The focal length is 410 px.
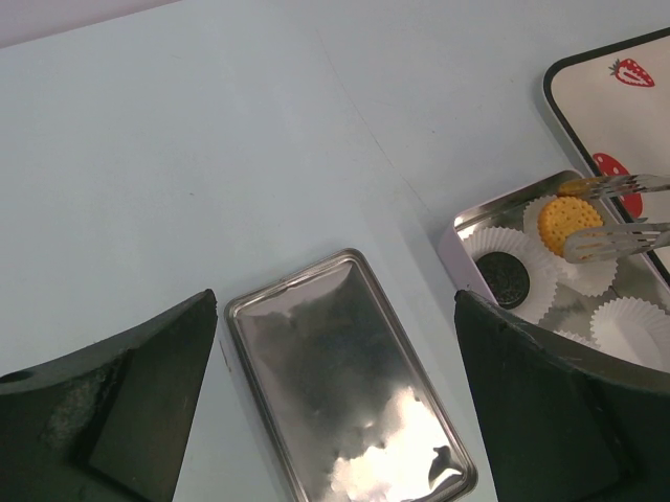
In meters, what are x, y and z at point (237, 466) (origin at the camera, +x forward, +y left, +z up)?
(0.282, 0.070, -0.148)

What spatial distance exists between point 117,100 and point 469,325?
0.40 meters

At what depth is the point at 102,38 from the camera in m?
0.42

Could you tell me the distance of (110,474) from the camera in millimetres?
81

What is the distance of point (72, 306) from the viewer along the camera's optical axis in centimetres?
32.1

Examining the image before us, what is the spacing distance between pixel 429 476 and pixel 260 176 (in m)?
0.27

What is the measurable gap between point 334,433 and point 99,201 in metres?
0.28

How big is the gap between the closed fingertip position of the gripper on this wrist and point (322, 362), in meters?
0.17

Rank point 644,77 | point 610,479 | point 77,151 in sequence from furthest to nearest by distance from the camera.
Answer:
point 644,77
point 77,151
point 610,479

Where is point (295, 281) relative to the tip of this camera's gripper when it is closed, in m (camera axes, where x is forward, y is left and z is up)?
(0.176, 0.032, -0.004)

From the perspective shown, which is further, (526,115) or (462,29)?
(462,29)

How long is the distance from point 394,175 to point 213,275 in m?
0.18

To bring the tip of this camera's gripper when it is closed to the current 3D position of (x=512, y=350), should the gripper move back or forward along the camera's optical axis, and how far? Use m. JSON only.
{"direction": "back", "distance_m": 0.049}

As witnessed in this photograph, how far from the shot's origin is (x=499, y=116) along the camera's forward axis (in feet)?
1.27

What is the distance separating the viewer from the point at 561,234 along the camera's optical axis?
29.2 centimetres

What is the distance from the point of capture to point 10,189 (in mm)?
358

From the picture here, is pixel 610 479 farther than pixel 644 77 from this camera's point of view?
No

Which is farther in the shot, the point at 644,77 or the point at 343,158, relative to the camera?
the point at 644,77

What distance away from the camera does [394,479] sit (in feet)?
0.91

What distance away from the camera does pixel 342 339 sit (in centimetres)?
31.1

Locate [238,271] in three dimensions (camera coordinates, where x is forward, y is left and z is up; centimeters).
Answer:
(33.2, 8.1, -1.4)

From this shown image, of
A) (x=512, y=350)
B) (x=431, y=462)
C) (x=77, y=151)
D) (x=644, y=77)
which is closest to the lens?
(x=512, y=350)

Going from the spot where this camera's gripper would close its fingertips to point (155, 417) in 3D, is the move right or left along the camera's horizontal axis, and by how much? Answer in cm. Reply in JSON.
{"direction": "left", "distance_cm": 4.4}

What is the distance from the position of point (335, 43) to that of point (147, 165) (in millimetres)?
225

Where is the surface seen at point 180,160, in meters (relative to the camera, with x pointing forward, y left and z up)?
(0.368, 0.143, 0.085)

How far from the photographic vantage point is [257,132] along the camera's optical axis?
0.38 metres

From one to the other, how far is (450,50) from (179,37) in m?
0.28
